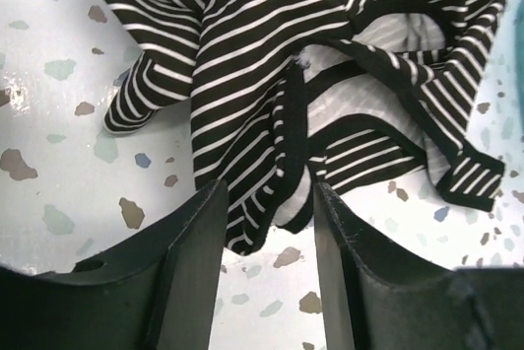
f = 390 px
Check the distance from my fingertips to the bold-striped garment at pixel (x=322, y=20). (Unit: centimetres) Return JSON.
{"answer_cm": 10.6}

